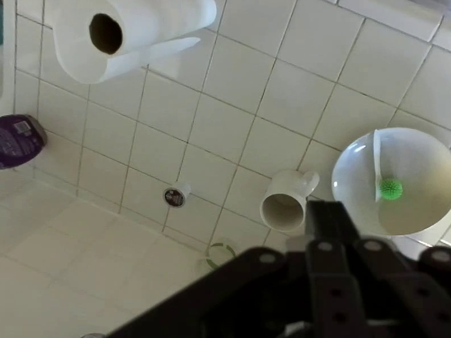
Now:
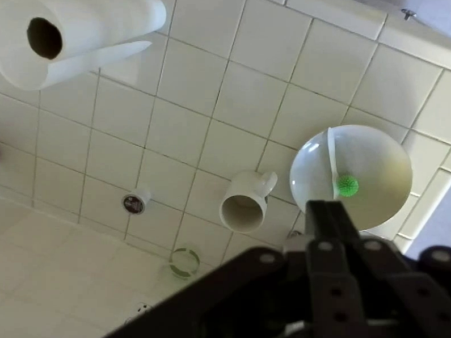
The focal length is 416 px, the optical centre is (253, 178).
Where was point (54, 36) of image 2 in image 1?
[115, 32]
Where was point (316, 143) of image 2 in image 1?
[361, 145]
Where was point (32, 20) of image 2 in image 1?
[95, 15]
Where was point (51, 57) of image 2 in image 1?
[111, 52]
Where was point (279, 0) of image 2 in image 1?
out of view
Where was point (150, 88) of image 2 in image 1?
[196, 84]
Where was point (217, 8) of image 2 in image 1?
[268, 6]
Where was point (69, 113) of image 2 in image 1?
[116, 105]
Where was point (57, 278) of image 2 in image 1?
[98, 265]
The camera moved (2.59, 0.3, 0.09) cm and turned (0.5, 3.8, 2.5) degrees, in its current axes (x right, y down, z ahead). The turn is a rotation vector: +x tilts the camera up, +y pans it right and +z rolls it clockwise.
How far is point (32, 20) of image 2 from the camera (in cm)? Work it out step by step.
Match in image 1: (95, 15)
Lens distortion: small
Without the rotation = (95, 15) rotated by (-0.5, -3.8, -2.5) degrees = (56, 22)
Disparity in x = 56 - 32 = 24 px
Pixels from centre = 56 - 253 = -197 px
Depth = (focal length * move right - pixels from centre * move ahead) / disparity = (416 * 2.59 - (-197) * 0.09) / 24 = (1077.44 - (-17.73)) / 24 = 1095.17 / 24 = 45.6 cm
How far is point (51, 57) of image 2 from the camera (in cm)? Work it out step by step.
Match in image 1: (111, 52)
Lens distortion: small
Without the rotation = (111, 52) rotated by (-0.5, -3.8, -2.5) degrees = (74, 60)
Disparity in x = 74 - 51 = 23 px
Pixels from centre = 74 - 253 = -179 px
Depth = (focal length * move right - pixels from centre * move ahead) / disparity = (416 * 2.59 - (-179) * 0.09) / 23 = (1077.44 - (-16.11)) / 23 = 1093.55 / 23 = 47.5 cm
